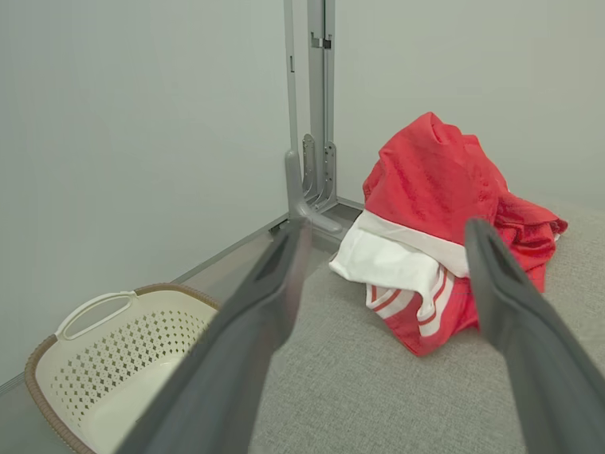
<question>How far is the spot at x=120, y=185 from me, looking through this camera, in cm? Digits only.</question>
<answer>66.4</answer>
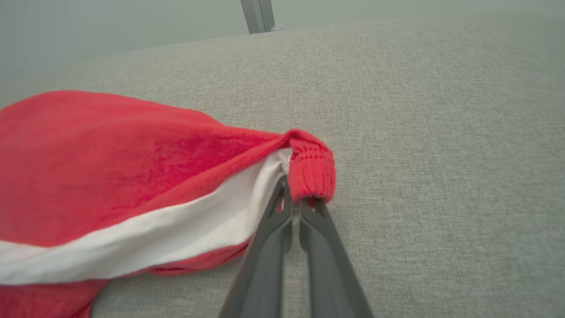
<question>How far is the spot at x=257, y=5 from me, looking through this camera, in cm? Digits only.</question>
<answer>58.1</answer>
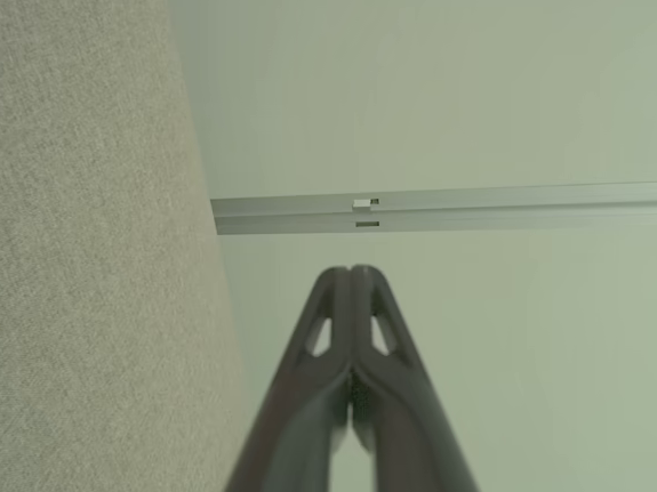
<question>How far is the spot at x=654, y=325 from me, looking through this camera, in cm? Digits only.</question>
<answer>86.0</answer>
